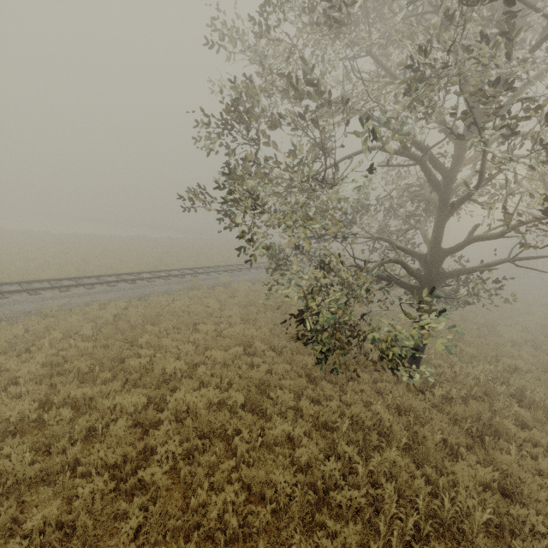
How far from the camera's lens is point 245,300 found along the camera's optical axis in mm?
15805

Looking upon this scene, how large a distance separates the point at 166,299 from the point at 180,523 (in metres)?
11.9

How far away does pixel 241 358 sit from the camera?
958 cm

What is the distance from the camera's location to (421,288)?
9.41 metres

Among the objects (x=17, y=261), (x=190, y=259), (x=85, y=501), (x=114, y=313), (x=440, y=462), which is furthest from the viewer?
(x=190, y=259)

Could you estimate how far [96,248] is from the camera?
2822 cm

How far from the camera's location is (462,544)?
4.20 m

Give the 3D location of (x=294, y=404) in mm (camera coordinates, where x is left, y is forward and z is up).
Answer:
(-543, 7398, -3526)

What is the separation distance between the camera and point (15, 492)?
458cm

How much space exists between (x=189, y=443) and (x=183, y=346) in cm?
386

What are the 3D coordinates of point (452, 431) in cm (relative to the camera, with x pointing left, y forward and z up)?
(-451, 692, -397)

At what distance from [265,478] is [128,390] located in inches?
189

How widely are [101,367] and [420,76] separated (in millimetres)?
10683

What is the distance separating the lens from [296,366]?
938 centimetres

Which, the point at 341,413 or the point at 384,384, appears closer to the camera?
the point at 341,413

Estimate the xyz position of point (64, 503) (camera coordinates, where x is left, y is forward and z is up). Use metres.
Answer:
(3.58, 4.69, -3.92)

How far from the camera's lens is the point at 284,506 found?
4.86 m

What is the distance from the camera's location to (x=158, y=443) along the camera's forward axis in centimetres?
566

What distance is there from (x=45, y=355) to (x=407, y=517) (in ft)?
33.1

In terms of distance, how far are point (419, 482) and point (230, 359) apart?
6.43 meters

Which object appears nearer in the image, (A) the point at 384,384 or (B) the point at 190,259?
(A) the point at 384,384

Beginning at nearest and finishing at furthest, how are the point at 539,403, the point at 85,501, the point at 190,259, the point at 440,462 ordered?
1. the point at 85,501
2. the point at 440,462
3. the point at 539,403
4. the point at 190,259

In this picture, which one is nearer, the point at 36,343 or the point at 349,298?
the point at 349,298
